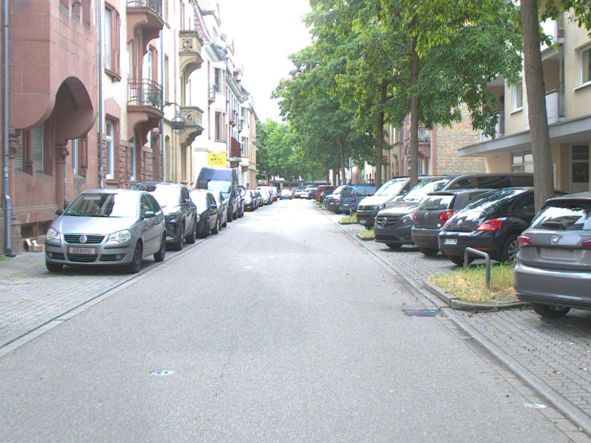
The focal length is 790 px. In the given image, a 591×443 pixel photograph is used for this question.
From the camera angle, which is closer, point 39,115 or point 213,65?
point 39,115

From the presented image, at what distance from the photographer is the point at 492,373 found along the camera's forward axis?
6720mm

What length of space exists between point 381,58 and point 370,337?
20.8 m

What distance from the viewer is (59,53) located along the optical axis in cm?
1783

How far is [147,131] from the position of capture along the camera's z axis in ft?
106

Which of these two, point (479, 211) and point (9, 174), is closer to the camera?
point (479, 211)

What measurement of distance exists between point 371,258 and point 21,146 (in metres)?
8.15

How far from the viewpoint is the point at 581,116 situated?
26.9 m

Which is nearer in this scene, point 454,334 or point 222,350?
point 222,350

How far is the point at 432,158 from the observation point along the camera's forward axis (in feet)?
163

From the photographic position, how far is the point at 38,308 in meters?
10.0

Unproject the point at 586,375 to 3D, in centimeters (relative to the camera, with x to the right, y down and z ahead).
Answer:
(242, 122, 652)

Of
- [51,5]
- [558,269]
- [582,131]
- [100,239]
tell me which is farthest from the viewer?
[582,131]

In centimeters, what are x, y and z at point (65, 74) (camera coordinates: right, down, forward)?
(-531, -324, 1829)

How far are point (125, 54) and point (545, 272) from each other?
76.3ft

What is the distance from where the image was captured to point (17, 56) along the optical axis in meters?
17.2

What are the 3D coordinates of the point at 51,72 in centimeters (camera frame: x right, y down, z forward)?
(-531, -309, 1727)

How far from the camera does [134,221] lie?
14502 millimetres

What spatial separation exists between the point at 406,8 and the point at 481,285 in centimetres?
717

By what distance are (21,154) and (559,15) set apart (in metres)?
12.6

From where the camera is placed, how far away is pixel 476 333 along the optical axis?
8630 mm

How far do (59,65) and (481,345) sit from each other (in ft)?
42.5

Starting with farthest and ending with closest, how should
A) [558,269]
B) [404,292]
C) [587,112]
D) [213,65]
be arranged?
[213,65]
[587,112]
[404,292]
[558,269]
